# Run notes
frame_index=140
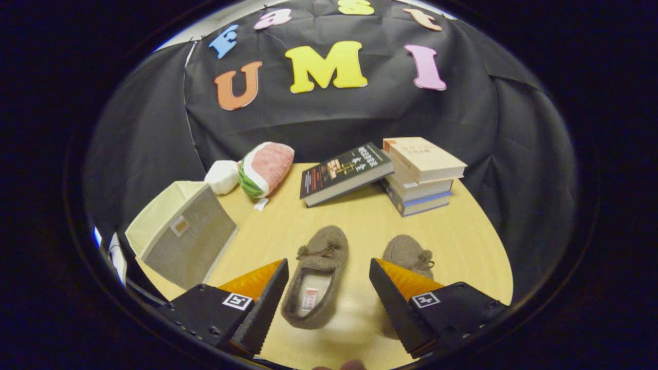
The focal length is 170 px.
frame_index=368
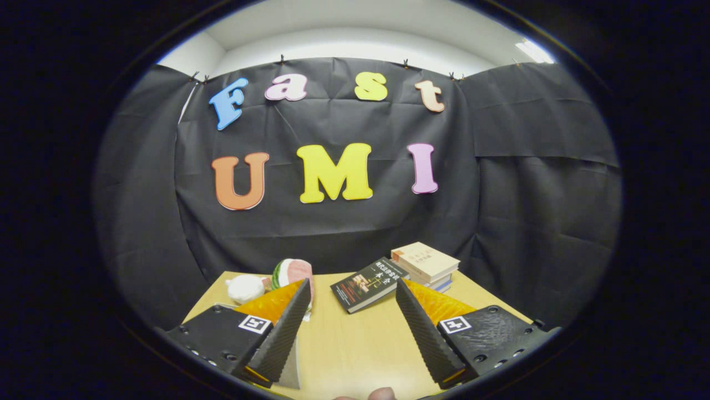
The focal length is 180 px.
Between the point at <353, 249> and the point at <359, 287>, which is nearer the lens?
point at <359, 287>
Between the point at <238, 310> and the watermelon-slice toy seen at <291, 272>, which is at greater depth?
watermelon-slice toy seen at <291, 272>
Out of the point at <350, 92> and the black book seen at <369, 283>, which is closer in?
black book seen at <369, 283>
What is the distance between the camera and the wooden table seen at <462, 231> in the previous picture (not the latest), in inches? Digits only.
11.7
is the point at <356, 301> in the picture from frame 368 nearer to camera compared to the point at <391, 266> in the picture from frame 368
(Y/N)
Y.
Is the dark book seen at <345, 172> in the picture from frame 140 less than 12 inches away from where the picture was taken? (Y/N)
N.
